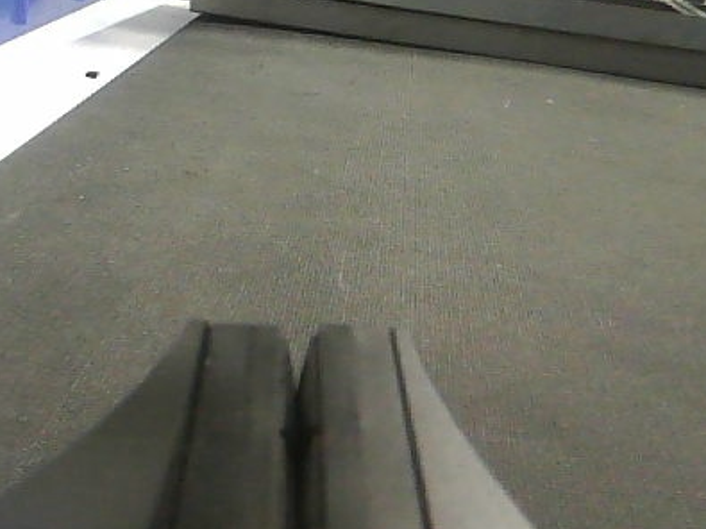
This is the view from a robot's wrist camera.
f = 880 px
Estimate how far from the lens the dark mat at column 445, row 218 is. Use a full sentence. Write "unknown" for anything that's not in the picture.
By my estimate, the dark mat at column 445, row 218 is 22.6 inches from the camera.

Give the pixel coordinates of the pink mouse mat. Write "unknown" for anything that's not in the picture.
unknown

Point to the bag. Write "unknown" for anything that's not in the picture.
unknown

